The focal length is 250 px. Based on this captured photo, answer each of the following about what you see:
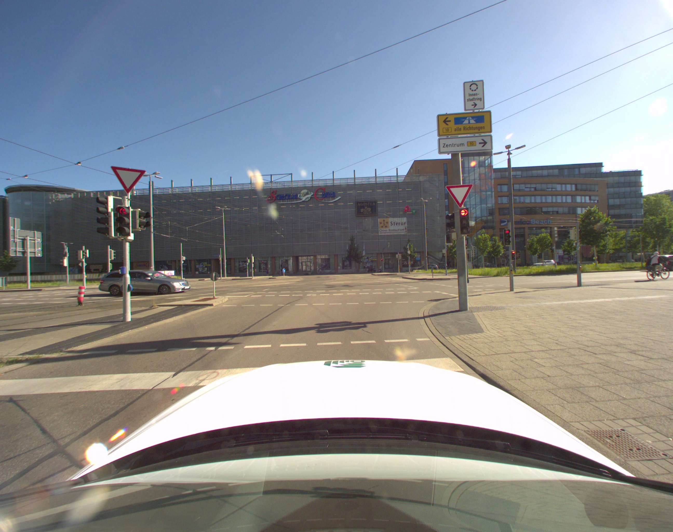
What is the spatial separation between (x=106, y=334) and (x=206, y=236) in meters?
66.3

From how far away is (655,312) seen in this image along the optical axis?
6146 mm

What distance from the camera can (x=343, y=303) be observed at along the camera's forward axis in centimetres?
1022

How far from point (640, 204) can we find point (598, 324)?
10668 cm

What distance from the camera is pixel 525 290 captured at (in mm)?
12795

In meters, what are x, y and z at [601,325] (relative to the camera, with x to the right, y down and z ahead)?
(5.49, 1.26, 5.31)

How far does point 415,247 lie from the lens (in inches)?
2434

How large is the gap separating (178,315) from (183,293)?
8.27 meters

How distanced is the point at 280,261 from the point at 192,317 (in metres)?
57.7

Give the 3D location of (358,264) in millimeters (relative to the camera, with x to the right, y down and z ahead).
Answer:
(4315, 36, 63099)

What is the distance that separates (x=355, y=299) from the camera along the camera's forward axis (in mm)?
11027

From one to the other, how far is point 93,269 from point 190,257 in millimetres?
30158

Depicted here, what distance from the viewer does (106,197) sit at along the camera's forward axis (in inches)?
272

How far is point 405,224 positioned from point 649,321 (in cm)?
5829

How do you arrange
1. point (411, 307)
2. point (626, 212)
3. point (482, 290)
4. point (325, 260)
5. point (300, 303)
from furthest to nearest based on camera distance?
point (626, 212)
point (325, 260)
point (482, 290)
point (300, 303)
point (411, 307)

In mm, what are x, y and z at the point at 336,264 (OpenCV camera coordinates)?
(-1195, 109, 63380)

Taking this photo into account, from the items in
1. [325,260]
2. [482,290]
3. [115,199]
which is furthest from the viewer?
[325,260]

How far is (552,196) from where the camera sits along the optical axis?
2654 inches

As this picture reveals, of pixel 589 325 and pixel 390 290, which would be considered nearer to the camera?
pixel 589 325

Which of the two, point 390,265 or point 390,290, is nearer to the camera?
point 390,290

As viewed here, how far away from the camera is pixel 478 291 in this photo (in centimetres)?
1328

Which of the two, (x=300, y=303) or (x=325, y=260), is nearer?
(x=300, y=303)

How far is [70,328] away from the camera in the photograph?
20.8ft
